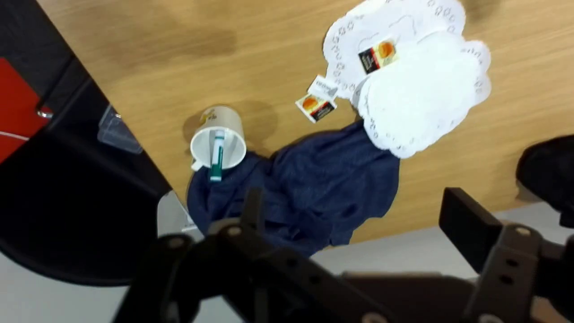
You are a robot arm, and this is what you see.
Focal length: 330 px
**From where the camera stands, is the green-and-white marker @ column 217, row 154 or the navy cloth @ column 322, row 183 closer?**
the green-and-white marker

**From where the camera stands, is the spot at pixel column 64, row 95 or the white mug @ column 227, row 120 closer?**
the white mug @ column 227, row 120

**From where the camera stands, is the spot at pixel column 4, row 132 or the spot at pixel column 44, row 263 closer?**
the spot at pixel column 44, row 263

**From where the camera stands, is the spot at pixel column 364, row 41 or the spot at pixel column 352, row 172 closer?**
the spot at pixel column 364, row 41

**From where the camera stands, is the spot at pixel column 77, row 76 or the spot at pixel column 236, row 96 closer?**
the spot at pixel column 236, row 96

